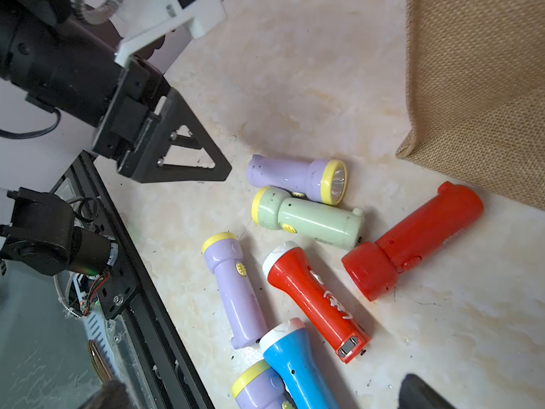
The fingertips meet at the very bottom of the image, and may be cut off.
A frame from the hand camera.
How far apart sideways are the gripper tips and the red flashlight near column 376, row 262, and in what direction in centimetres? Leave out the unit. Positive means left.
-9.8

Is the lilac yellow-ringed plastic flashlight near column 221, row 250 within 3.6 cm of the gripper's line of approach? Yes or no?
no

How far forward until the jaws are level with the red flashlight near column 376, row 262 in centimetres? Leave out the unit.
14.7

How far should the end effector advance along its axis to be level with the lilac yellow-ringed plastic flashlight near column 221, row 250 in centimetres? Leave out the unit.
21.8

